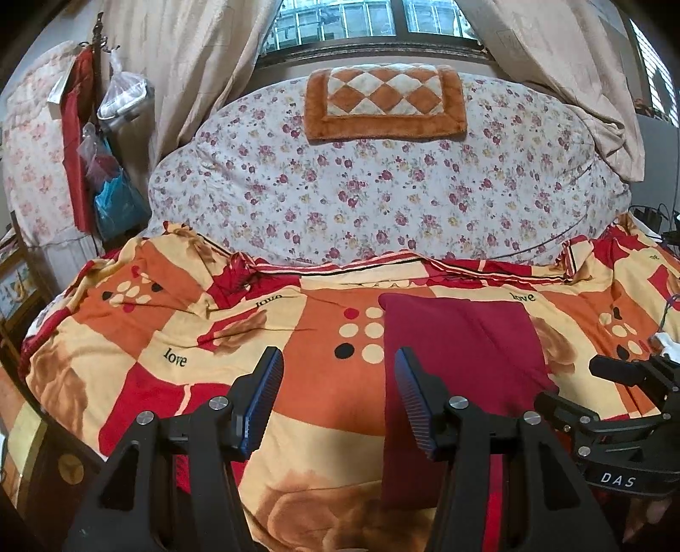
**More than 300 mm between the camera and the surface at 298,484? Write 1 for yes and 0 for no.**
0

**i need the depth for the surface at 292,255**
~59.1 cm

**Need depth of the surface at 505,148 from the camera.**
~49.4 cm

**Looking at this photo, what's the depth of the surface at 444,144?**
~51.4 cm

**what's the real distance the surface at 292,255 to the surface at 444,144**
~44.6 cm

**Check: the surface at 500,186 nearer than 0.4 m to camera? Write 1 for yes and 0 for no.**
0

